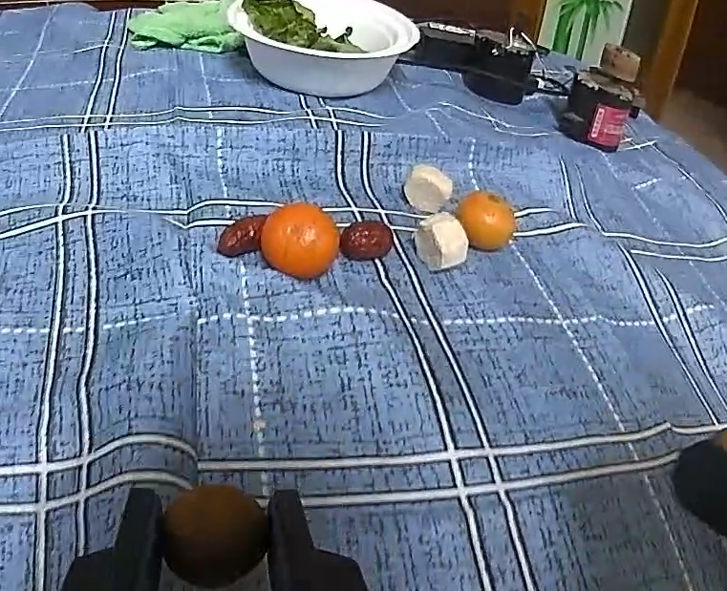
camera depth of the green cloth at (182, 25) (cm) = 47.0
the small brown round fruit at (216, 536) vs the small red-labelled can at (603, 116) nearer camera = small brown round fruit
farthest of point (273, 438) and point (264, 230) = point (264, 230)
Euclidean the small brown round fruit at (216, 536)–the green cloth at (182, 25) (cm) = 48.4
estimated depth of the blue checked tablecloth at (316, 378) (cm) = 21.2
